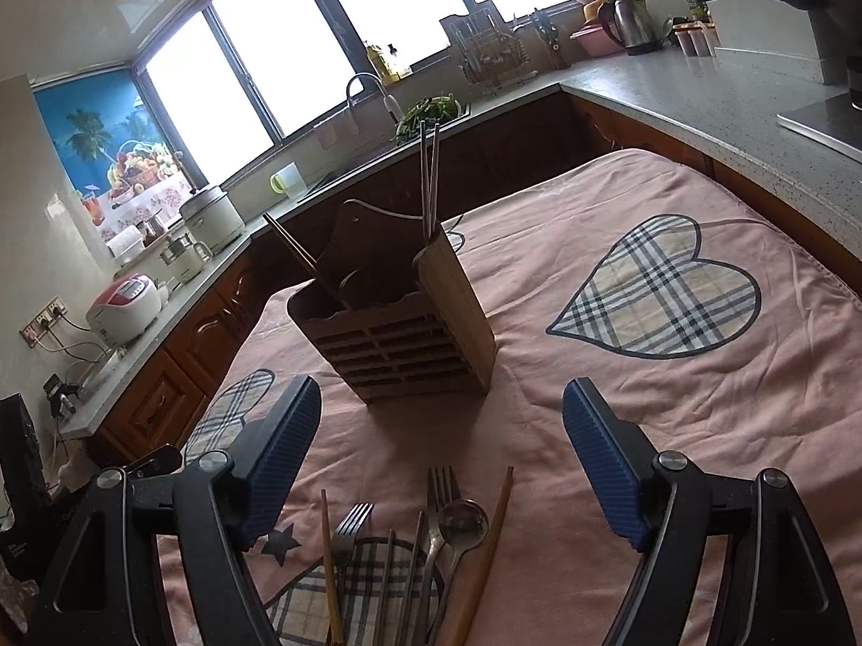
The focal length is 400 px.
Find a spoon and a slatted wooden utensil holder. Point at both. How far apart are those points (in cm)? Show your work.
Spoon: pixel (463, 520), depth ≈ 22.1 cm
Slatted wooden utensil holder: pixel (406, 326), depth ≈ 31.6 cm
Difference across the image ≈ 12.5 cm
Depth difference = 31.6 − 22.1 = 9.5 cm
Total distance = √(difference across the image² + depth difference²) = √(12.5² + 9.5²) = 15.7 cm
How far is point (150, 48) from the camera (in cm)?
177.5
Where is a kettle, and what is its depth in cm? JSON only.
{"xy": [628, 13], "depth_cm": 106.6}
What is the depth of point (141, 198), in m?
1.783
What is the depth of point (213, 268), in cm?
146.9
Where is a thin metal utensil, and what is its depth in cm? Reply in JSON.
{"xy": [421, 520], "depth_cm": 25.0}
